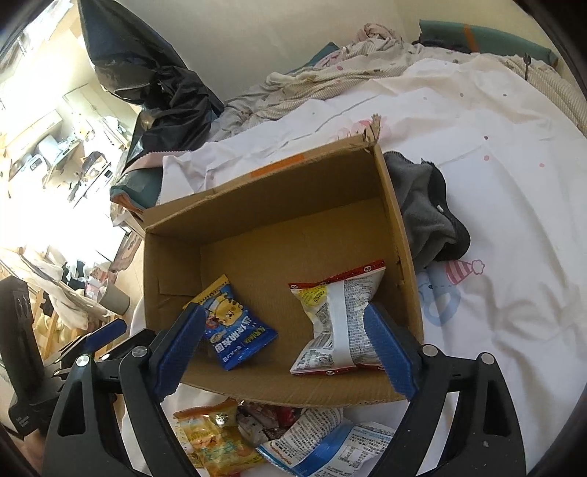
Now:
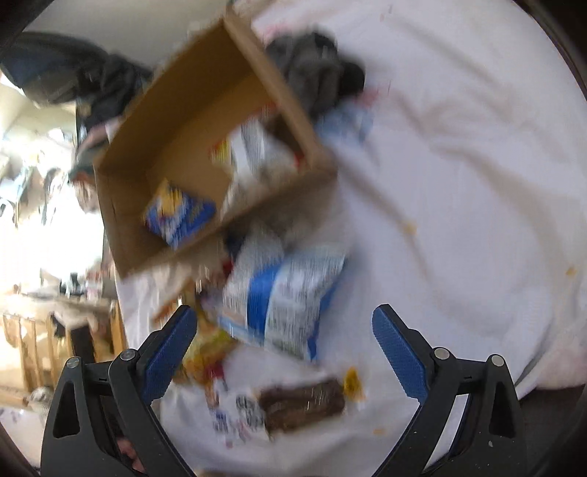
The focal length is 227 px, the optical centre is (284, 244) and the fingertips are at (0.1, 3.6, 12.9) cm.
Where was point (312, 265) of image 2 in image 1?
[370, 443]
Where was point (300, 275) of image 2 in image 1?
[359, 450]
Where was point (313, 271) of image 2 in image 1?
[370, 447]
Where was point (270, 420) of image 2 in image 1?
out of view
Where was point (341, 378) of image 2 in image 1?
out of view
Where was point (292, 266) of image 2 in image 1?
[354, 440]
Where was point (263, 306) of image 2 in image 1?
[319, 464]
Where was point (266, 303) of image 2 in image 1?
[323, 463]
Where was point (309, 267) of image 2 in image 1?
[367, 444]
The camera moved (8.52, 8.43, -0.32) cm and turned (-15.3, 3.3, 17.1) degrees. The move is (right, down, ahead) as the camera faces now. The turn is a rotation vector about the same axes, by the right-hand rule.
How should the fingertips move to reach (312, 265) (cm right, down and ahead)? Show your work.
Same point in image 1: (370, 443)
Lens distortion: too large to triangulate
Depth by eye ≈ 17.3 cm
Right of the camera = (x - centre x) · depth / focal length = (312 - 284) · 17.3 / 227 = 2.1 cm
Down from the camera = (y - centre y) · depth / focal length = (265 - 244) · 17.3 / 227 = 1.6 cm
From the fingertips = (right, down, depth) - fingertips = (2.1, 1.6, 17.3) - (0.1, 3.6, 12.9) = (2.0, -2.0, 4.4) cm
Is that point where the fingertips would close? no
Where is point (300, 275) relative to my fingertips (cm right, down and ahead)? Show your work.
Same point in image 1: (359, 450)
Lens distortion: too large to triangulate
Depth by eye ≈ 16.8 cm
Right of the camera = (x - centre x) · depth / focal length = (300 - 284) · 16.8 / 227 = 1.2 cm
Down from the camera = (y - centre y) · depth / focal length = (275 - 244) · 16.8 / 227 = 2.3 cm
From the fingertips = (right, down, depth) - fingertips = (1.2, 2.3, 16.8) - (0.1, 3.6, 12.9) = (1.1, -1.3, 3.9) cm
Is that point where the fingertips would close? no
